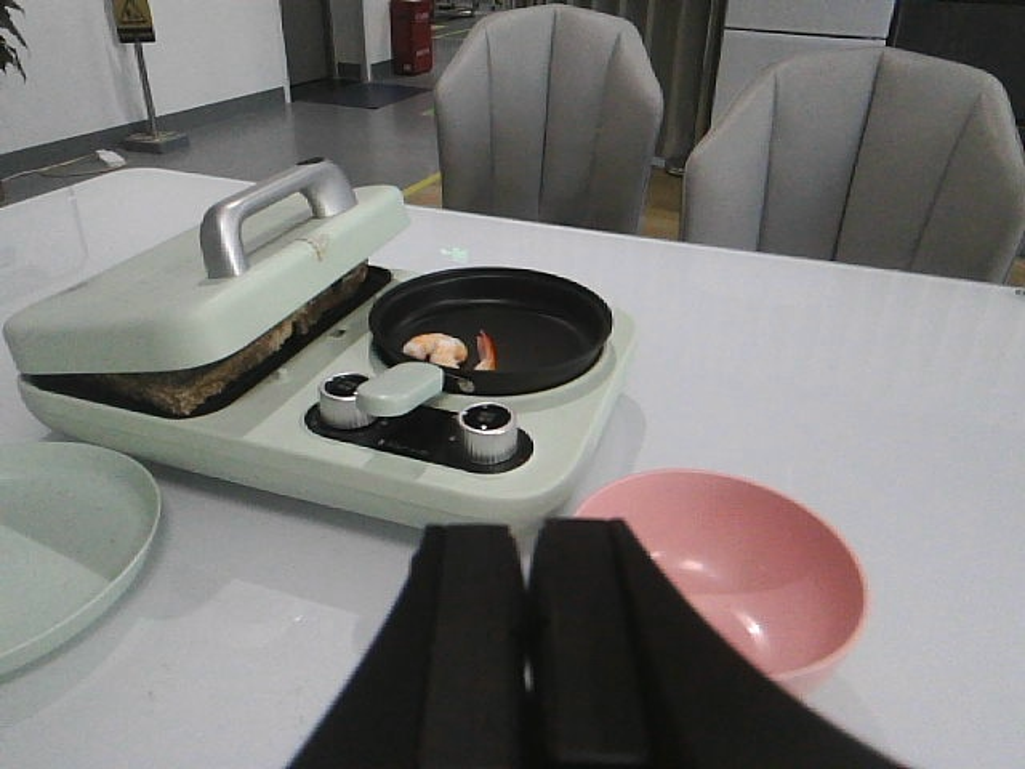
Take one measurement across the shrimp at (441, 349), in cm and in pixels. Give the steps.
Physical span ≈ 4.0 cm
Edge pixels: (409, 341), (466, 356)
Span in pixels = sqrt((466 - 409)^2 + (356 - 341)^2) = 59 px
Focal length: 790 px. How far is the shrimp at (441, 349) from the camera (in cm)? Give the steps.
Depth = focal length * physical span / span in pixels = 790 * 4.0 / 59 = 53.6 cm
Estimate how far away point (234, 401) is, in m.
0.459
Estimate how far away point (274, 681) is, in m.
0.362
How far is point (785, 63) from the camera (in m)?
1.235
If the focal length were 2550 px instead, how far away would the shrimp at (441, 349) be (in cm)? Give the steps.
Depth = focal length * physical span / span in pixels = 2550 * 4.0 / 59 = 172.9 cm
